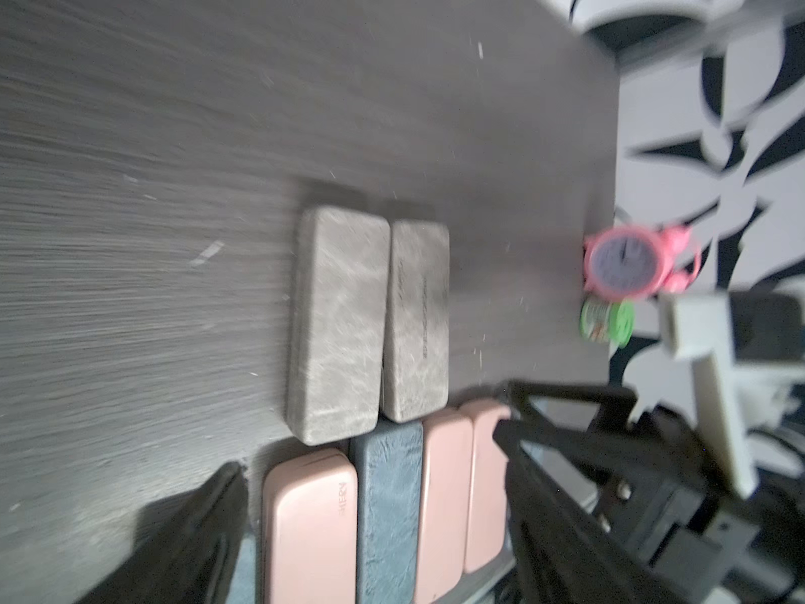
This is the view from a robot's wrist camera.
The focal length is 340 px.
Does the grey case @ 344,237 appear on the right-hand side relative to the gripper? Answer yes or no.
=> no
The grey case @ 344,237 — how far ahead of the fingertips along the approach axis?
=> approx. 6.7 in
in the cam frame, jaws up or down toward the grey case @ 344,237
=> up
